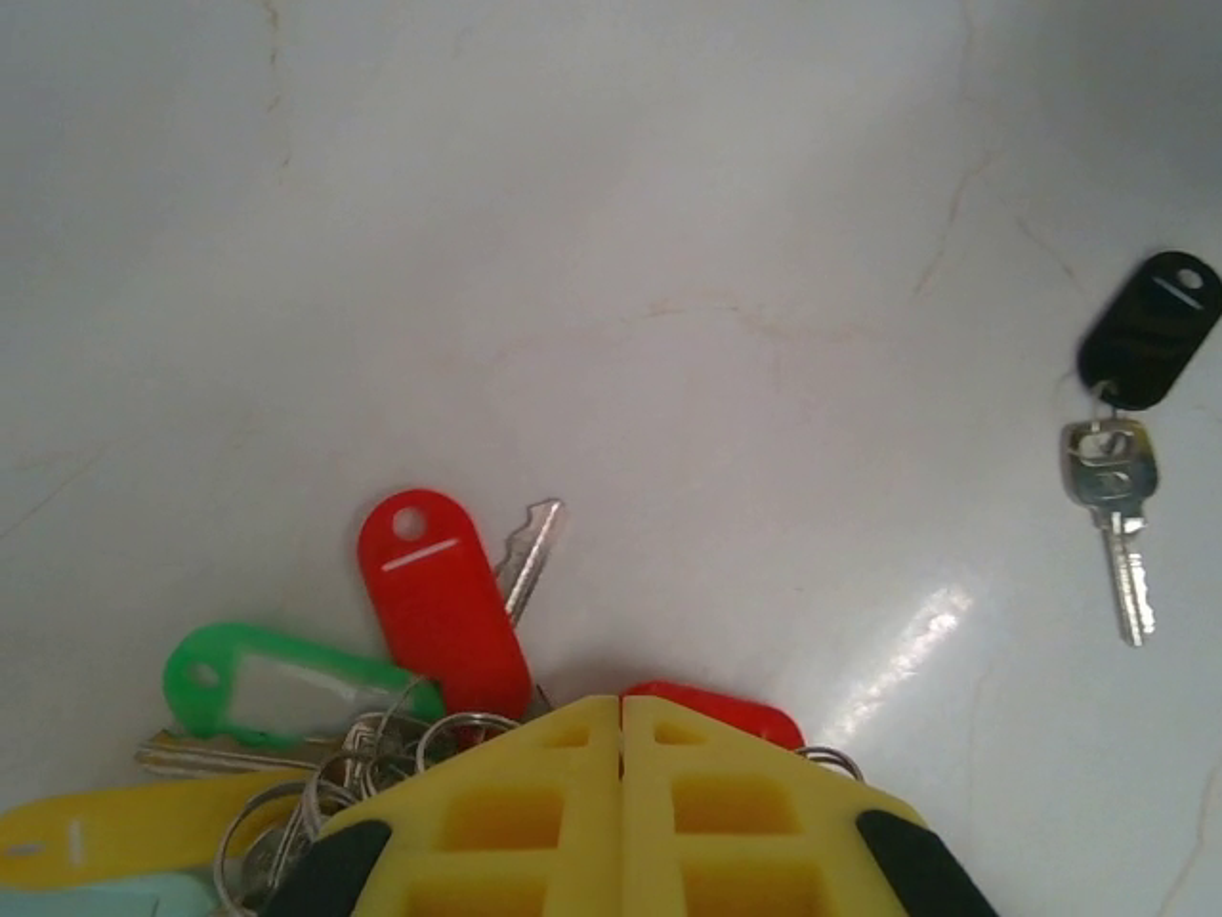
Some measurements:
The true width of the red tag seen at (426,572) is 2.1 centimetres.
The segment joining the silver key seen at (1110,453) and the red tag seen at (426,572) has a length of 16.0 centimetres.
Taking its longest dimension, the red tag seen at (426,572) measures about 4.2 centimetres.
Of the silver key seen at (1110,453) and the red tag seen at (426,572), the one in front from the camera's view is the red tag.
